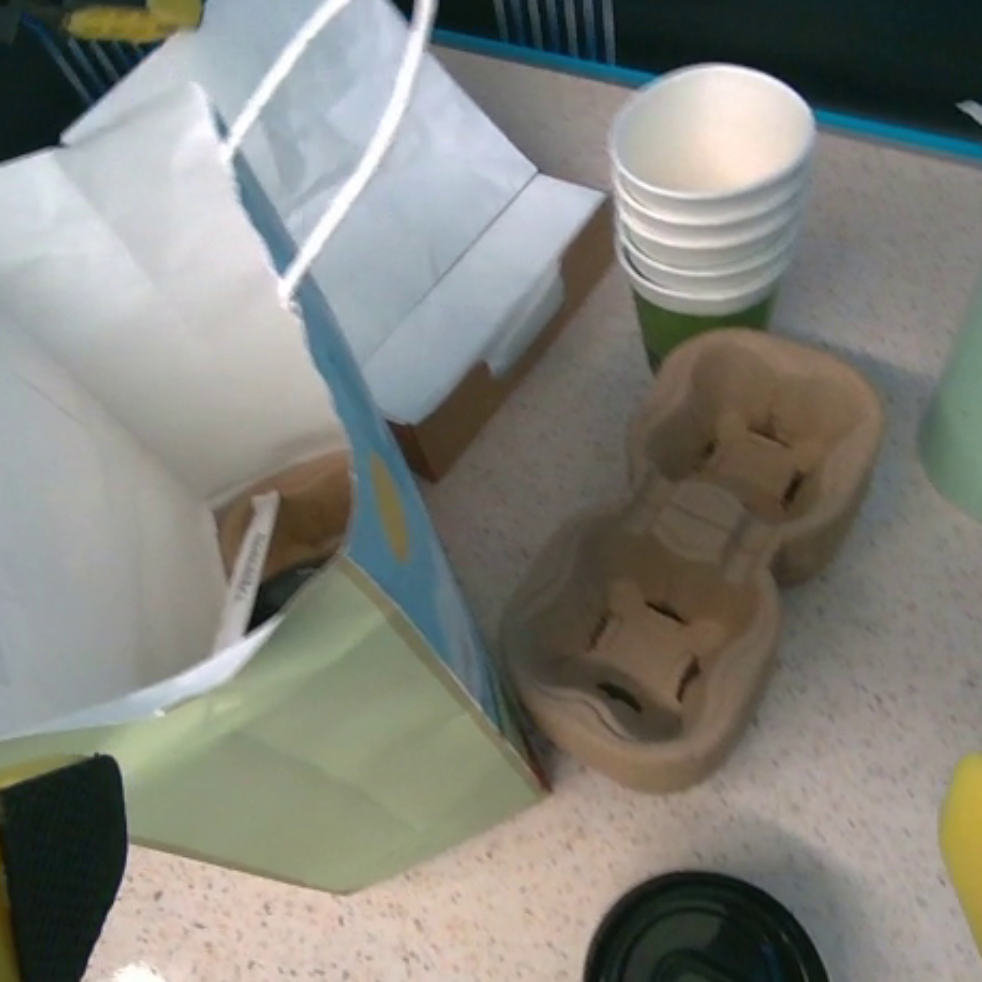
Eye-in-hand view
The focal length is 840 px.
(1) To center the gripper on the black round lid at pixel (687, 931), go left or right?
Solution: right
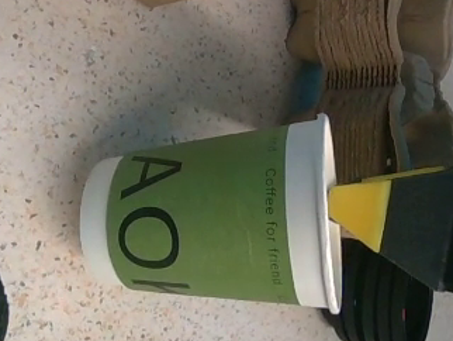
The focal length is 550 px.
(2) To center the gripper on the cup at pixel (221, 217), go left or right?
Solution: left
